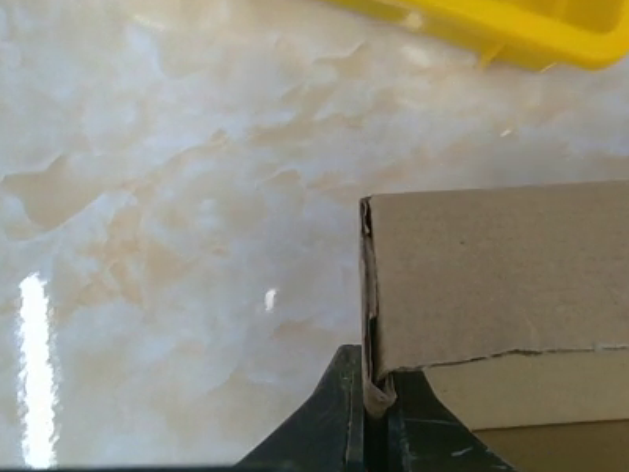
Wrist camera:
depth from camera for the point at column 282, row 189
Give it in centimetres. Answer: about 29.3 centimetres
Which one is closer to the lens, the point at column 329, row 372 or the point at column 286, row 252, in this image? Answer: the point at column 329, row 372
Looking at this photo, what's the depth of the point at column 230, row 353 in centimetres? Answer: about 28.7 centimetres
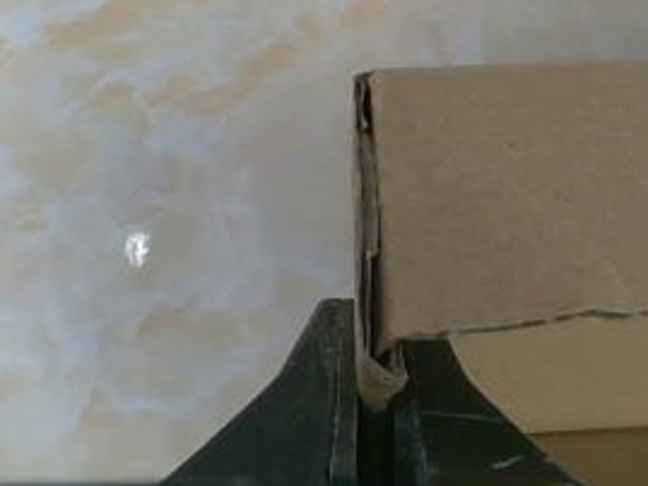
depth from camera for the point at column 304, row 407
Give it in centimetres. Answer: about 10.0 centimetres
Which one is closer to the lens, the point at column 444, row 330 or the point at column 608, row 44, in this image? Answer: the point at column 444, row 330
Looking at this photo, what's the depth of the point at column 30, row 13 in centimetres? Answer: about 28.2 centimetres
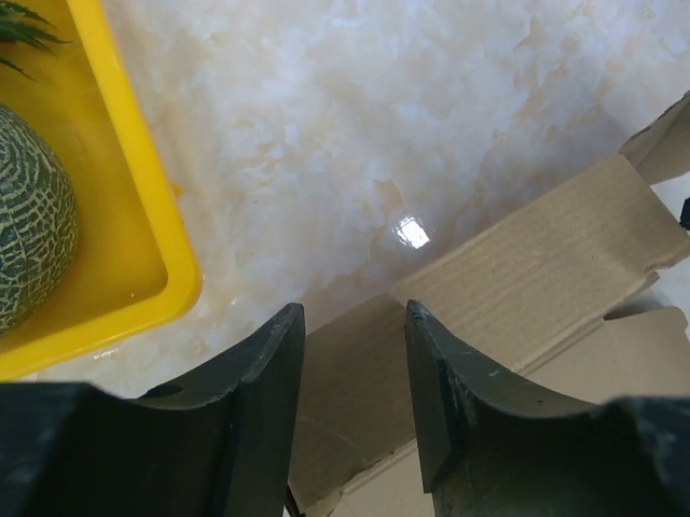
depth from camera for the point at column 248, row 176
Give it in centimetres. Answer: about 23.7 centimetres
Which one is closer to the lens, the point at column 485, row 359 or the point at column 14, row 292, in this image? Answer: the point at column 485, row 359
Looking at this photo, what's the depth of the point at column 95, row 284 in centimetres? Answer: about 22.1 centimetres
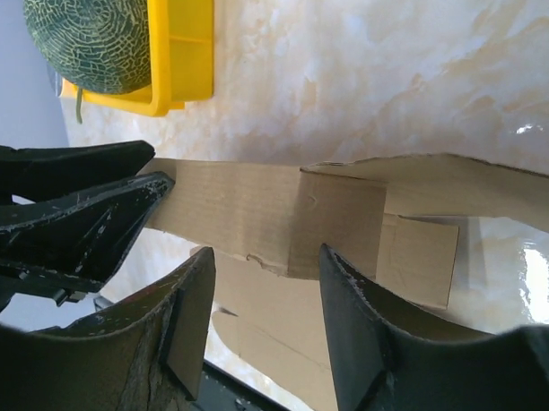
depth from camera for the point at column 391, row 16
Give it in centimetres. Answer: about 19.2 centimetres
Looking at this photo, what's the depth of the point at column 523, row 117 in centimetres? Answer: about 15.7 centimetres
